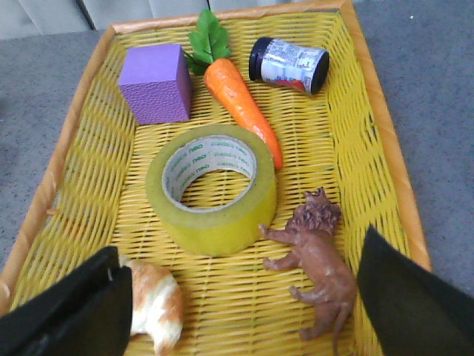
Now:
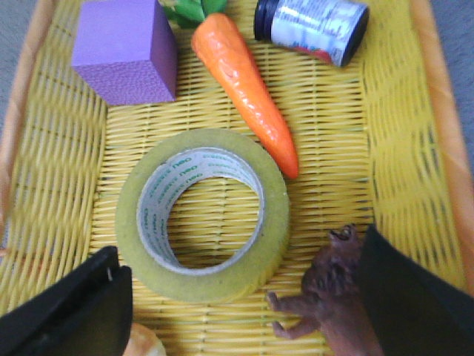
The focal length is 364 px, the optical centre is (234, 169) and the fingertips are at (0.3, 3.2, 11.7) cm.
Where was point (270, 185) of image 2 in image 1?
[261, 155]
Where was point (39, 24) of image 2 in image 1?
[95, 61]
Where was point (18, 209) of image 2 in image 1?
[66, 185]
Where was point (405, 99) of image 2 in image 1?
[354, 104]
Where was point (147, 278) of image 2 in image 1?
[169, 216]
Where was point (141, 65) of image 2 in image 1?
[169, 85]
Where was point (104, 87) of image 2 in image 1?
[138, 105]
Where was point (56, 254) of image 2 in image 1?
[90, 224]
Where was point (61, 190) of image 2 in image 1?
[98, 178]
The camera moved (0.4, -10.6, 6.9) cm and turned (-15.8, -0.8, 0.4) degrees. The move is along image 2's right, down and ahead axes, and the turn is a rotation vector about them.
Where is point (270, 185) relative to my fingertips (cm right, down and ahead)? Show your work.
Same point in image 1: (261, 155)
Lens distortion: small
Without the rotation = (261, 155) rotated by (15.8, 0.8, -0.4) degrees = (267, 50)
Parallax in y = 50 - 185 = -135 px
Pixels from centre = 50 - 169 = -119 px
Depth = (focal length * move down - pixels from centre * move ahead) / parallax = (364 * (-10.6) - (-119) * 6.9) / (-135) = (-3858.4 - (-821.1)) / (-135) = -3037.3 / (-135) = 22.5 cm
Right of the camera = (x - centre x) * depth / focal length = (270 - 234) * 22.5 / 364 = 2.2 cm
Down from the camera = (y - centre y) * depth / focal length = (185 - 169) * 22.5 / 364 = 1.0 cm
Offset = (right, down, depth) - fingertips = (2.2, 1.0, 22.5) - (0.3, 3.2, 11.7) = (1.9, -2.2, 10.8) cm
If I closed now, would that point be between the fingertips? no
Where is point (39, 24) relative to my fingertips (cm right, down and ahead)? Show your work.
Same point in image 1: (95, 61)
Lens distortion: small
Without the rotation = (95, 61) rotated by (15.8, 0.8, -0.4) degrees = (82, -59)
Parallax in y = -59 - 24 = -83 px
Pixels from centre = -59 - 169 = -228 px
Depth = (focal length * move down - pixels from centre * move ahead) / parallax = (364 * (-10.6) - (-228) * 6.9) / (-83) = (-3858.4 - (-1573.2)) / (-83) = -2285.2 / (-83) = 27.5 cm
Right of the camera ~ -14.5 cm
Down from the camera ~ -10.8 cm
Offset = (right, down, depth) - fingertips = (-14.5, -10.8, 27.5) - (0.3, 3.2, 11.7) = (-14.8, -14.0, 15.8) cm
If I closed now, would that point be between the fingertips? no
